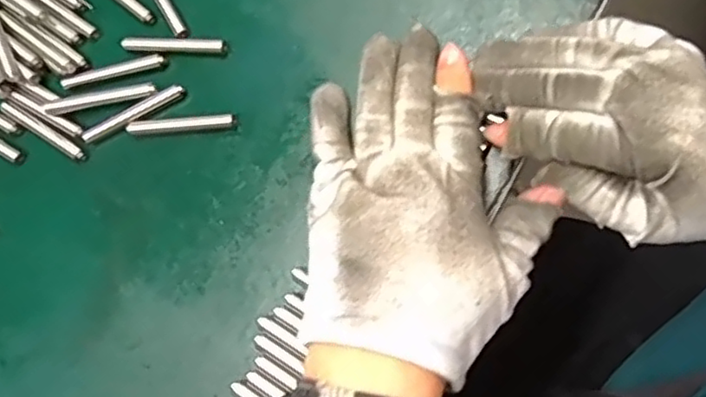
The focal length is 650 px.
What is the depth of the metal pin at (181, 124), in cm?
33.8
